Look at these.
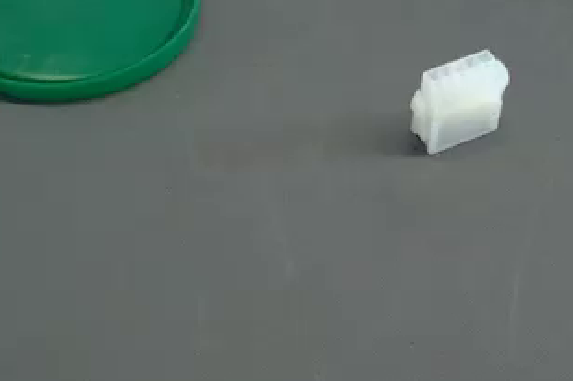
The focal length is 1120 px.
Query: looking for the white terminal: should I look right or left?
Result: Right.
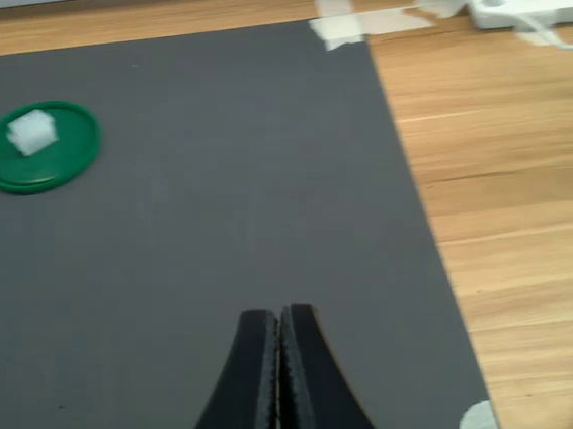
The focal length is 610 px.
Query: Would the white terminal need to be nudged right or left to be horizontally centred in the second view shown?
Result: Right.
